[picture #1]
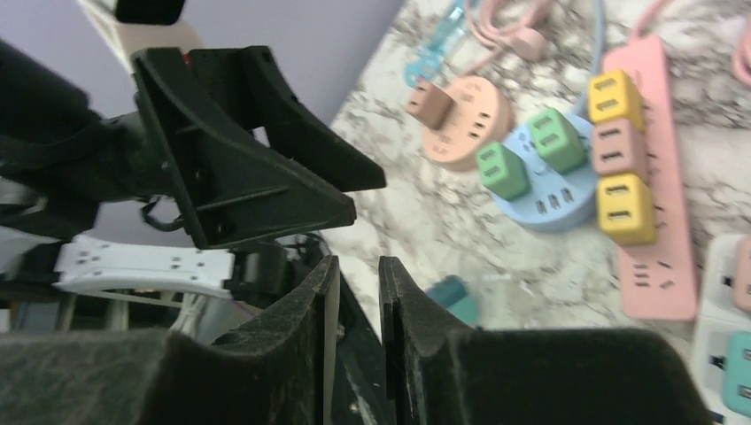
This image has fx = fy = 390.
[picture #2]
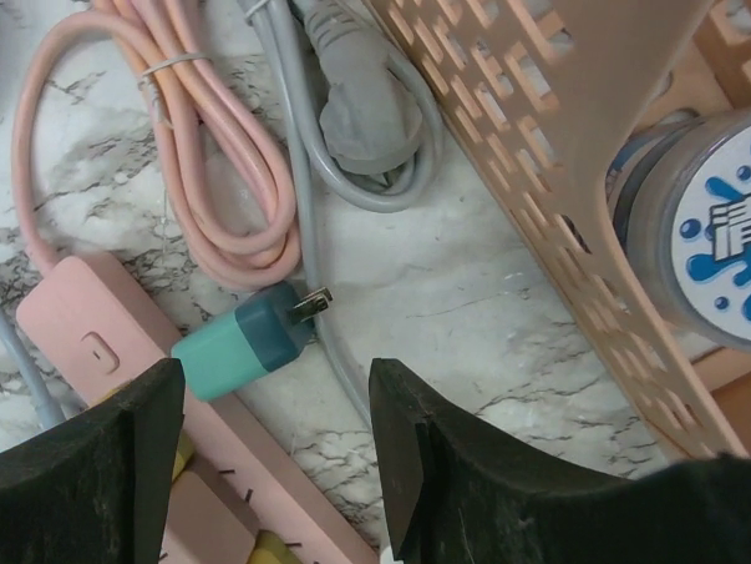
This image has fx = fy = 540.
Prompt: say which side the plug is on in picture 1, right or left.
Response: right

